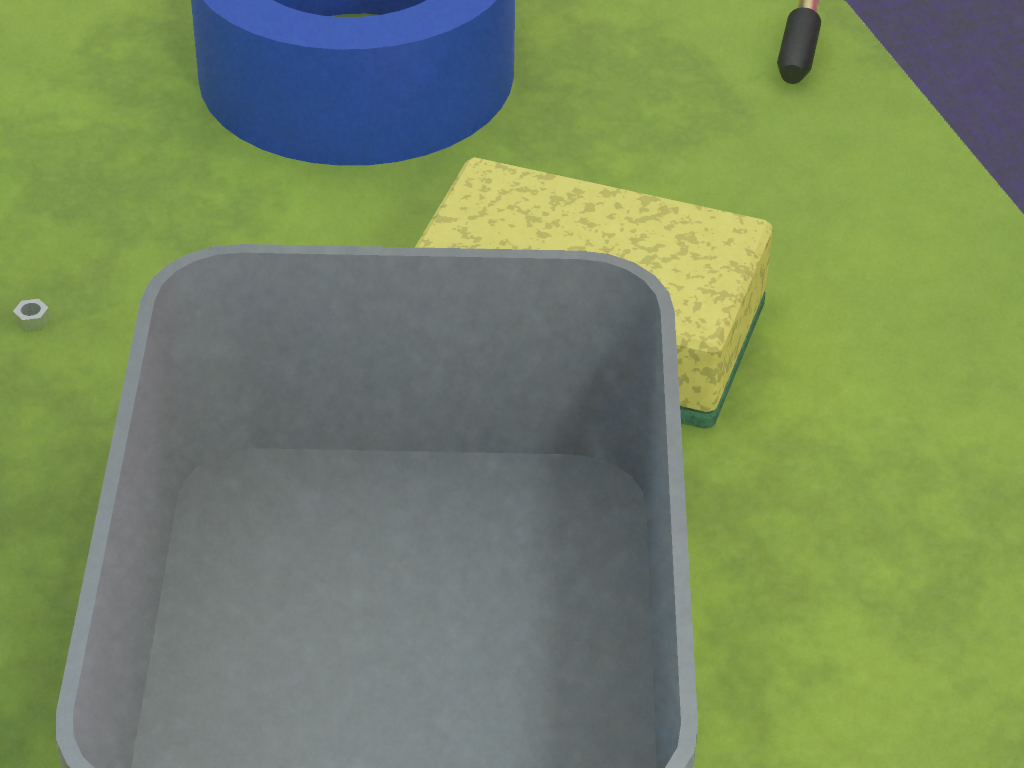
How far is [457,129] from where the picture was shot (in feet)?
2.69

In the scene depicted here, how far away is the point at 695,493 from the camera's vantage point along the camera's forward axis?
0.70 metres

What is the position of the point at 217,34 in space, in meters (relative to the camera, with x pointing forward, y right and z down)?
(0.802, -0.100, -0.119)

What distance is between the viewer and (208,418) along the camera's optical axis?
27.14 inches

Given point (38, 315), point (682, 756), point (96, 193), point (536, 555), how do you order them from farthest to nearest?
point (96, 193) > point (38, 315) > point (536, 555) > point (682, 756)

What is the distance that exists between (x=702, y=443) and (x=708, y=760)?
12.2 centimetres

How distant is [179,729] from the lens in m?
0.62

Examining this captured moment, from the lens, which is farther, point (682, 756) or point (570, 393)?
point (570, 393)

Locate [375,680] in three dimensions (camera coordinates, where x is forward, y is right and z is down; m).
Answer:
(0.637, -0.037, 0.080)

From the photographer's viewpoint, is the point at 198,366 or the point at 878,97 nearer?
the point at 198,366

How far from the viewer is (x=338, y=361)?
0.68m

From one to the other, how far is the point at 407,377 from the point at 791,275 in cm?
15.4

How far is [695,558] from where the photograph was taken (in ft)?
2.22

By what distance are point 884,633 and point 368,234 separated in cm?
23.2

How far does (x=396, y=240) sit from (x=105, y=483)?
0.22m

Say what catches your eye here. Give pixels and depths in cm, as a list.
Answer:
- nut [33,310]: 75.1 cm

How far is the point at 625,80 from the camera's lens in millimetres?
854

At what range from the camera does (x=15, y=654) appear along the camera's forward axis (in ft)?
2.12
